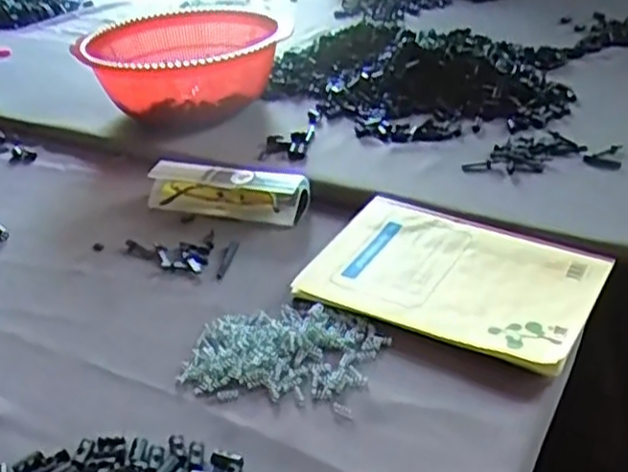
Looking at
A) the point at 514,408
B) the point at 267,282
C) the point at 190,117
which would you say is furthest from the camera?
the point at 190,117

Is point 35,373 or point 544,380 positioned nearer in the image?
point 544,380

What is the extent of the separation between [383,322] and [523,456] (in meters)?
0.143

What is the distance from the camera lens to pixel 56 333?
1.847ft

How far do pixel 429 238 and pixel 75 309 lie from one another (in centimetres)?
29.4

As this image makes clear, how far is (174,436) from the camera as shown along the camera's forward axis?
44.8cm

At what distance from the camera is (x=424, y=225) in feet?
2.009

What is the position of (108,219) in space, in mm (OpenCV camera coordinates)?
(-200, -16, 710)

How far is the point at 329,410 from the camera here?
46.1cm

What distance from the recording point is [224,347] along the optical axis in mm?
515

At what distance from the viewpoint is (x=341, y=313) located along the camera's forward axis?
0.536 metres

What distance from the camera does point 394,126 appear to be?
789 millimetres

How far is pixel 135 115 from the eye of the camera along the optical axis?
0.844m

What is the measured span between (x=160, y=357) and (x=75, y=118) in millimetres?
492

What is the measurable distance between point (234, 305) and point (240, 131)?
29.6 centimetres

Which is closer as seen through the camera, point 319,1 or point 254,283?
point 254,283

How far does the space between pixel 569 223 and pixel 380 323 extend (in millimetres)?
356

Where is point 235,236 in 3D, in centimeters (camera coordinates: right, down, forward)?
(-7.0, 0.0, 65.2)

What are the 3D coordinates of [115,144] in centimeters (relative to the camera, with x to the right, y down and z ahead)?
(-23.3, -10.7, 85.4)

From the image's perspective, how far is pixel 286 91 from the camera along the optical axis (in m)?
0.909

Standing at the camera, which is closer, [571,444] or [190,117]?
[571,444]

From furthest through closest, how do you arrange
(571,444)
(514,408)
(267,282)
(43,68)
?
(43,68), (571,444), (267,282), (514,408)

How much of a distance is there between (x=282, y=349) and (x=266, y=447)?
8.5 cm
